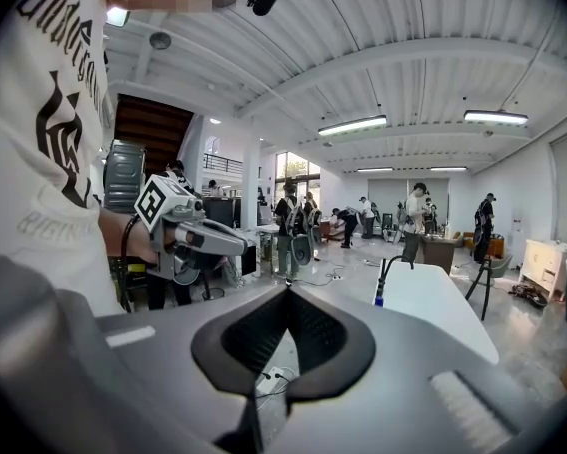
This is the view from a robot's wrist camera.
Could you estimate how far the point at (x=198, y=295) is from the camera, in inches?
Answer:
72.5
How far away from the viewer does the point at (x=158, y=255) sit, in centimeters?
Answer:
20.8
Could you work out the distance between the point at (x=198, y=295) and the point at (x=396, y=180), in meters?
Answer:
6.585
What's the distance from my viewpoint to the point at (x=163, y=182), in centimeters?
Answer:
19.9
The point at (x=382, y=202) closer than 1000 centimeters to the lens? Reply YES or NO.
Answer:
YES
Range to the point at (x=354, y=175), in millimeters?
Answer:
5031
